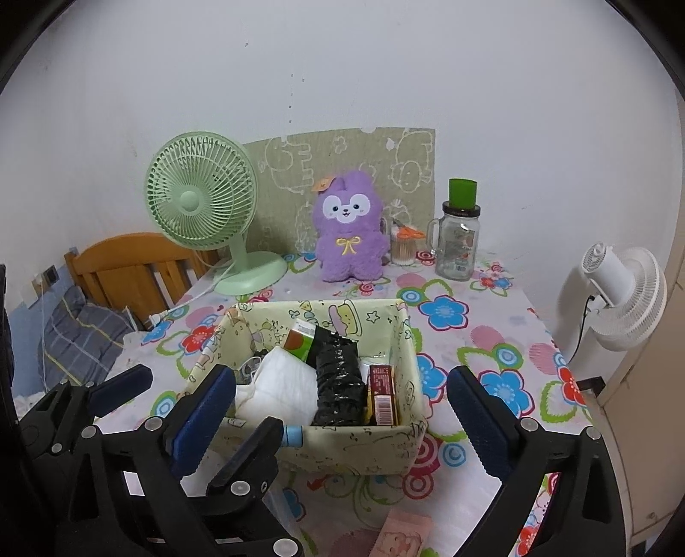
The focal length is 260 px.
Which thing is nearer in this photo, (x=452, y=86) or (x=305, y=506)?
(x=305, y=506)

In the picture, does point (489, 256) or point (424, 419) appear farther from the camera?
point (489, 256)

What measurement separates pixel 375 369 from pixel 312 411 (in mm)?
74

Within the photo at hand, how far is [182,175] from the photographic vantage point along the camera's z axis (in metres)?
0.336

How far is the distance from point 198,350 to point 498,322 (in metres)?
0.477

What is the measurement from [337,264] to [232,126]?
1.347 feet

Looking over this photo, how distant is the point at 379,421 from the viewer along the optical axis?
19.8 centimetres

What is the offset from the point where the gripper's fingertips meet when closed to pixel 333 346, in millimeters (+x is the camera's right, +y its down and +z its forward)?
(-7, 13, 116)

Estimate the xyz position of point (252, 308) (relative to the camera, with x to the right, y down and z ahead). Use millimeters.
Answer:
(-99, 16, 288)

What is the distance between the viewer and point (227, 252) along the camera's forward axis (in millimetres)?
668

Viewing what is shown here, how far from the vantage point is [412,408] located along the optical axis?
0.558 feet

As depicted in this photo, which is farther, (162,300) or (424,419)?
(162,300)

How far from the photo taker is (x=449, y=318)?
384 mm

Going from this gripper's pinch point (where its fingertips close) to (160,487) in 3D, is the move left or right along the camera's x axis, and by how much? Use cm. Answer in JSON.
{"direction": "left", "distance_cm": 4.6}

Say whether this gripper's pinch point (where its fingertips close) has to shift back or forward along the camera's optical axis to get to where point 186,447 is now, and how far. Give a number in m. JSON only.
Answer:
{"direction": "back", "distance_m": 0.066}

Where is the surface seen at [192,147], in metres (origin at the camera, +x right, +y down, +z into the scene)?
(-0.232, -0.230, 0.320)

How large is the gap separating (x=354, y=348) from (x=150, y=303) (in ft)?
2.917

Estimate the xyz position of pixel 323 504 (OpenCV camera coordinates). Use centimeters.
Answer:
(-1.5, 19.0, 18.2)

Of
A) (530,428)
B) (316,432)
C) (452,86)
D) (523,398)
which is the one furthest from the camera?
(452,86)

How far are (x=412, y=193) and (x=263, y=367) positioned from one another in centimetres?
46.8

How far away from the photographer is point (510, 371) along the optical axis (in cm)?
28.1

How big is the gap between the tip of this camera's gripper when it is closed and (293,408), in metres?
0.128

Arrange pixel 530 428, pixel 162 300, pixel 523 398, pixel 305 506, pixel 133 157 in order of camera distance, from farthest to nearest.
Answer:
1. pixel 162 300
2. pixel 133 157
3. pixel 523 398
4. pixel 305 506
5. pixel 530 428

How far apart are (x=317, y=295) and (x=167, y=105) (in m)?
0.641

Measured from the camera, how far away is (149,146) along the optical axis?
19.82 inches

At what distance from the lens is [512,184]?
18.58 inches

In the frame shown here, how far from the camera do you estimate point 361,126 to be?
18.31 inches
